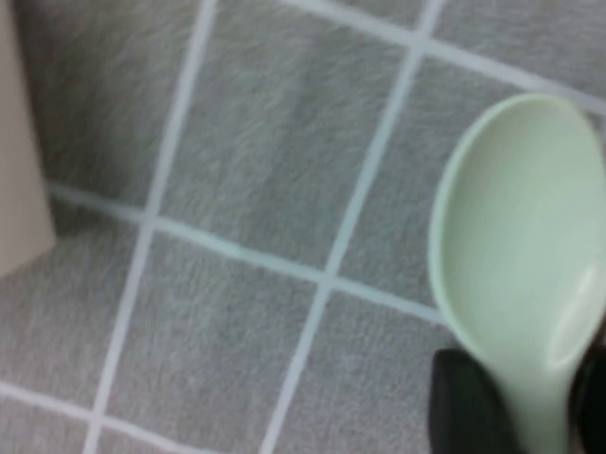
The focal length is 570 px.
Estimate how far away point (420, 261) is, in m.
0.113
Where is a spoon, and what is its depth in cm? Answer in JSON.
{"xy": [525, 255], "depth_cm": 10.7}
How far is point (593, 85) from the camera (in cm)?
10.2
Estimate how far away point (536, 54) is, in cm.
10.1
